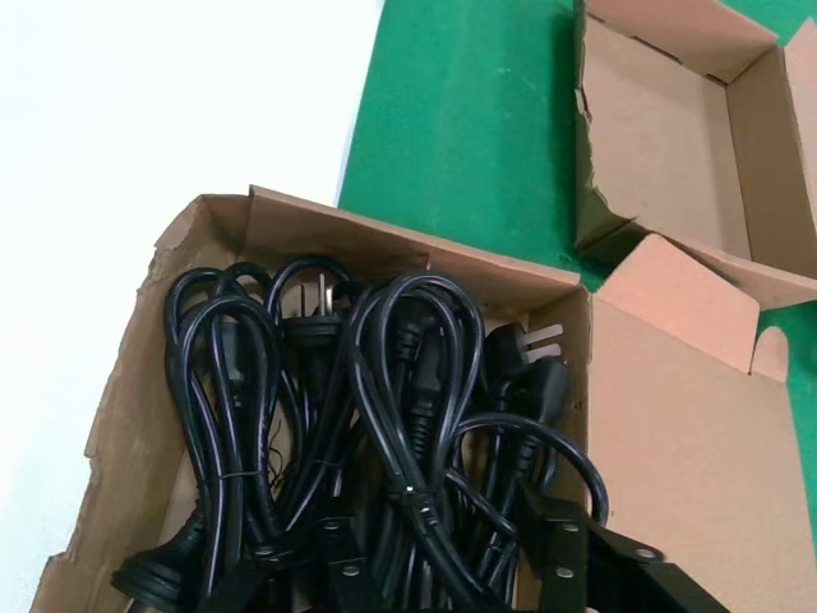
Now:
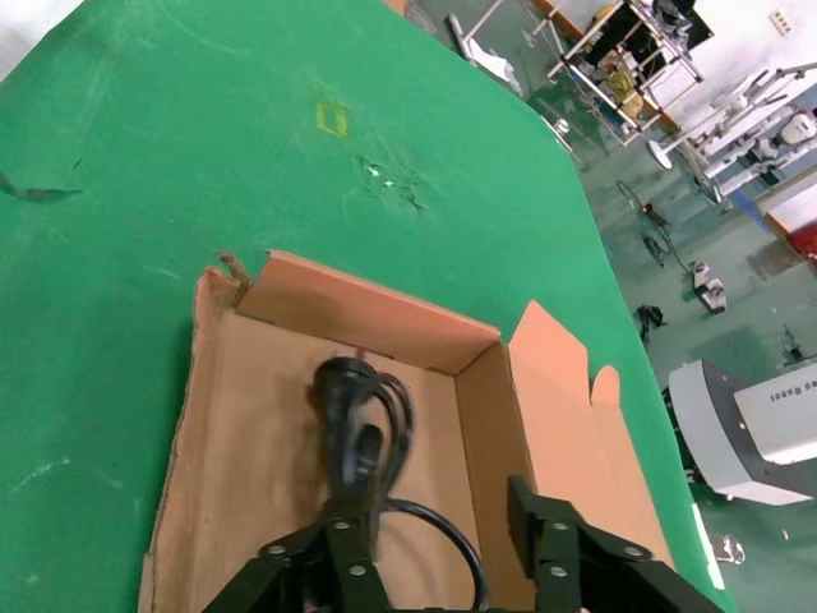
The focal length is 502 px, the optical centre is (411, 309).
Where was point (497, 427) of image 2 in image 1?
[766, 109]
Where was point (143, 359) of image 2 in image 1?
[535, 29]
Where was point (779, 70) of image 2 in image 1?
out of view
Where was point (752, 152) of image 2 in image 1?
out of view
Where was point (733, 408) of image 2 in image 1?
out of view
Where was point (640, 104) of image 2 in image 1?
out of view
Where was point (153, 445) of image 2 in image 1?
[547, 74]
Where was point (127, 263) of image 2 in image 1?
out of view
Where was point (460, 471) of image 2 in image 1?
[728, 146]
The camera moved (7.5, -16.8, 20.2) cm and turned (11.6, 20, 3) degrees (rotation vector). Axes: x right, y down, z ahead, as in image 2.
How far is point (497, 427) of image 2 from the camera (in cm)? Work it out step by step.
In image 1: (766, 109)
Lens distortion: small
Corrected for the turn = (766, 109) rotated by (-11.6, -20, -3) degrees = (531, 230)
Shift in y = 230 - 427 = -197 px
Pixels from centre = 230 - 309 = -79 px
Depth = (focal length × move down - pixels from centre × move ahead) / shift = (502 × (-16.8) - (-79) × 20.2) / (-197) = (-8433.6 - (-1595.8)) / (-197) = -6837.8 / (-197) = 34.7 cm
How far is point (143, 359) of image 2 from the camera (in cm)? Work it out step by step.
In image 1: (535, 29)
Lens distortion: small
Corrected for the turn = (535, 29) rotated by (-11.6, -20, -3) degrees = (343, 153)
Shift in y = 153 - 359 = -206 px
Pixels from centre = 153 - 309 = -156 px
Depth = (focal length × move down - pixels from centre × move ahead) / shift = (502 × (-16.8) - (-156) × 20.2) / (-206) = (-8433.6 - (-3151.2)) / (-206) = -5282.4 / (-206) = 25.6 cm
